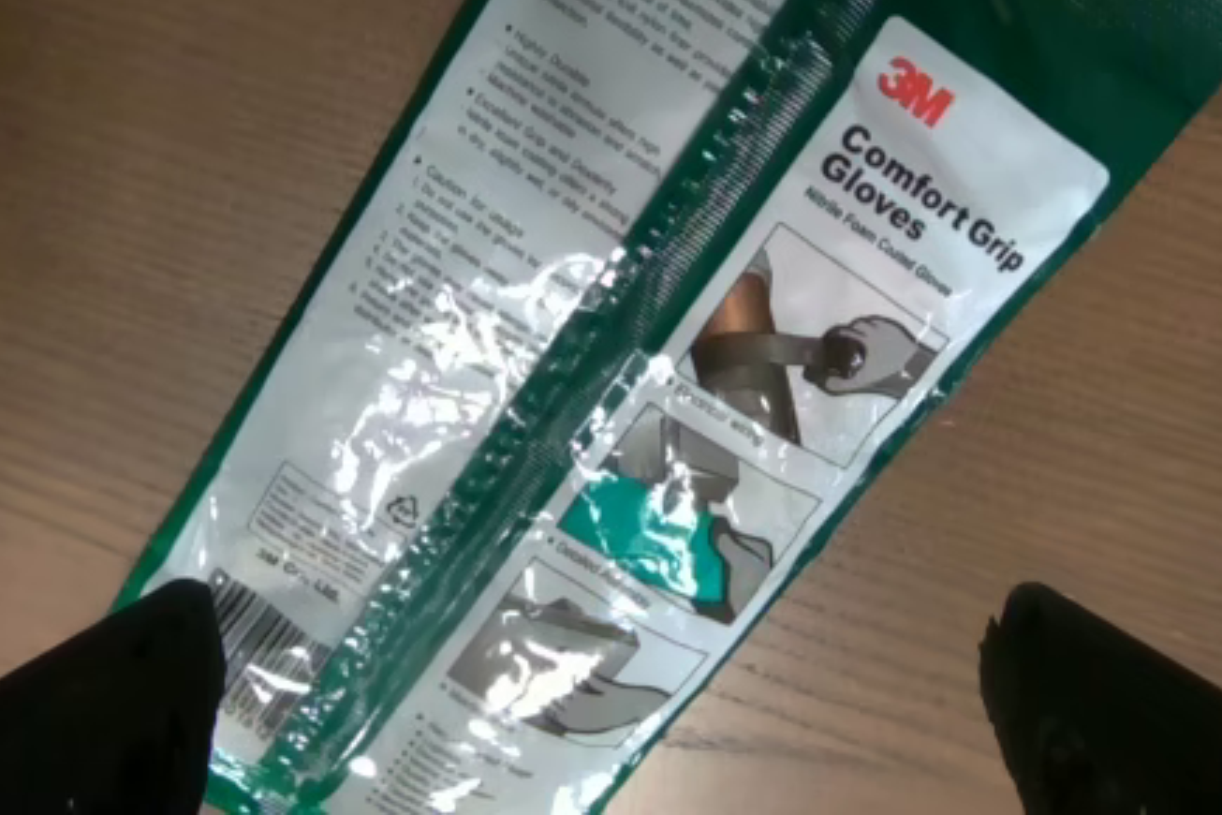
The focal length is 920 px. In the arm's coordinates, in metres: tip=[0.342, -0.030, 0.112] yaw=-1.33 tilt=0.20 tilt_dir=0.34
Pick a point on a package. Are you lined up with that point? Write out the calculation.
Package: pixel (849, 32)
Going straight down, the gripper lands at: (602, 346)
Gap right in the picture ≈ 0.048 m
Gap up in the picture ≈ 0.065 m
Picture right, in the arm's axes = (cos(yaw), sin(yaw)) = (cos(-1.33), sin(-1.33)) = (0.238, -0.971)
Picture up, in the arm's axes = (-sin(yaw), cos(yaw)) = (0.971, 0.238)
Move = gap right · picture right + gap up · picture up = 0.048 · (0.238, -0.971) + 0.065 · (0.971, 0.238) = (0.075, -0.031) m
Target = tip + move = (0.342, -0.030) + (0.075, -0.031) = (0.417, -0.061) m
Distance to move = √(0.075² + (-0.031)²) = 0.081 m
Lined up (within 0.02 m)? 0.081 ≥ 0.02, so no
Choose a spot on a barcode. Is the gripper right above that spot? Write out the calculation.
Barcode: pixel (273, 659)
Going straight down, the gripper lands at: (602, 346)
Gap right in the picture ≈ -0.079 m
Gap up in the picture ≈ -0.084 m
Picture right, in the arm's axes = (cos(yaw), sin(yaw)) = (cos(-1.33), sin(-1.33)) = (0.238, -0.971)
Picture up, in the arm's axes = (-sin(yaw), cos(yaw)) = (0.971, 0.238)
Move = gap right · picture right + gap up · picture up = -0.079 · (0.238, -0.971) + (-0.084) · (0.971, 0.238) = (-0.100, 0.057) m
Target = tip + move = (0.342, -0.030) + (-0.100, 0.057) = (0.242, 0.027) m
Distance to move = √((-0.100)² + 0.057²) = 0.115 m
Lined up (within 0.02 m)? 0.115 ≥ 0.02, so no
